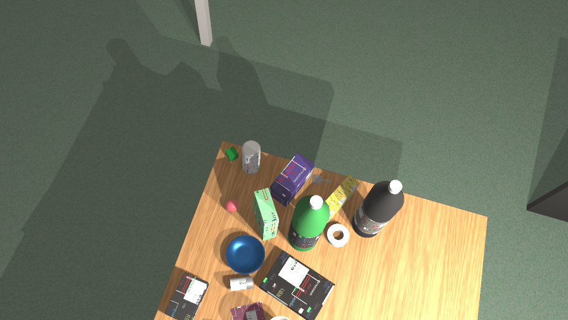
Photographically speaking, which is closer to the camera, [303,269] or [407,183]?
[303,269]

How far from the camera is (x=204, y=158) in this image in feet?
7.944

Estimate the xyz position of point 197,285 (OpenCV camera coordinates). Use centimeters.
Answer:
(-23.1, 33.4, 122.8)

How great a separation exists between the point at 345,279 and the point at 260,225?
286 mm

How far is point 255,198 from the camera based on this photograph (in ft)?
4.018

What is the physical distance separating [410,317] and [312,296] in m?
0.280

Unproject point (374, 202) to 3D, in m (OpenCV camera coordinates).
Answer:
(0.225, 0.105, 1.145)

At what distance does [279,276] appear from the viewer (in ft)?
4.129

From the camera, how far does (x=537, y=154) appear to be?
100.92 inches

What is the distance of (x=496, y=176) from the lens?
98.07 inches

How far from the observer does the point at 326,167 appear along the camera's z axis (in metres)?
2.446

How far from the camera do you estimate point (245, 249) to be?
131.3 centimetres

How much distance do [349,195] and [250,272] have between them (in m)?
0.360

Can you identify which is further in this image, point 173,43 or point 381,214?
point 173,43

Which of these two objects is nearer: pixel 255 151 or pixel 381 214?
pixel 381 214

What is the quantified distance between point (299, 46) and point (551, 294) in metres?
1.874

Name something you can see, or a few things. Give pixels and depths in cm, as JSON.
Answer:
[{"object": "bottle", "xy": [378, 208], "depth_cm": 114.3}, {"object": "can", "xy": [251, 157], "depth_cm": 129.6}, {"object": "box", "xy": [187, 298], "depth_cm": 121.3}, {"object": "battery", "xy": [241, 283], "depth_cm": 124.5}]

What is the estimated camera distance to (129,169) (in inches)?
93.25
